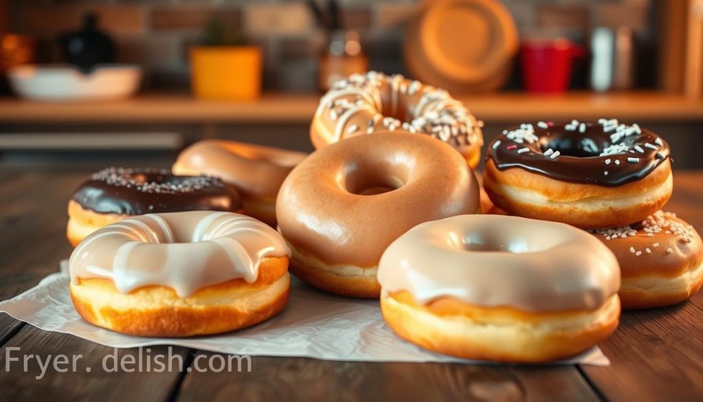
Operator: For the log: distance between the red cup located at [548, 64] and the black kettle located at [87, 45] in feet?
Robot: 2.6 ft
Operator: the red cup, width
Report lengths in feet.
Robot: 0.3 ft
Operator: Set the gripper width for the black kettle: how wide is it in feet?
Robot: 0.3 ft
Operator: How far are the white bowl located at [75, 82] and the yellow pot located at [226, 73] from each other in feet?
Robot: 0.8 ft
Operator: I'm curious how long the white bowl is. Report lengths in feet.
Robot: 0.7 ft
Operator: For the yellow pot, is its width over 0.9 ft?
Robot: no
